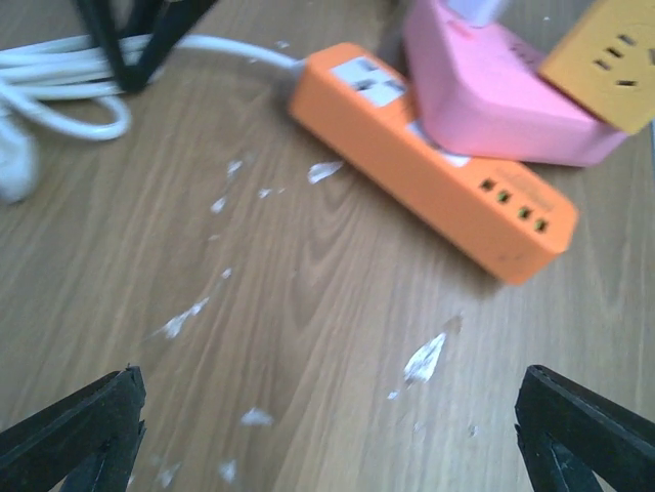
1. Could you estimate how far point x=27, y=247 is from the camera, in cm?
20.0
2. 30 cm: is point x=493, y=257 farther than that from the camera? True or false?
false
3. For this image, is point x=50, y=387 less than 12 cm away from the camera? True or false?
false
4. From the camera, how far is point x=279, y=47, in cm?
26.1
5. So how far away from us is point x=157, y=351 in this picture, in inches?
7.5
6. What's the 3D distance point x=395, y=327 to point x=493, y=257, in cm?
6.0
